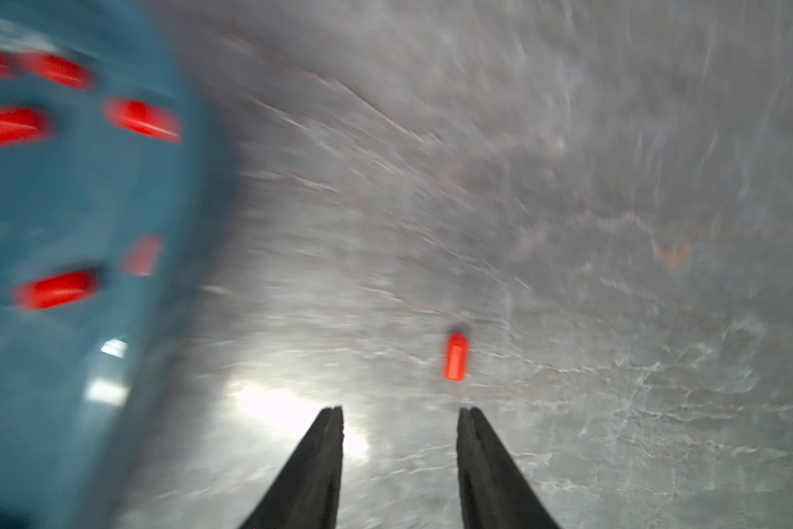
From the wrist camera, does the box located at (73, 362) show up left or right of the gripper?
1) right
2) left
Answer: 2)
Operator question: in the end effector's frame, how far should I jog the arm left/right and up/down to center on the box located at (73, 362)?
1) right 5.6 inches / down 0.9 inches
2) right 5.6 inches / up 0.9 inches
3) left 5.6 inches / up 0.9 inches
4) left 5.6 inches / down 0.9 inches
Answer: 4)
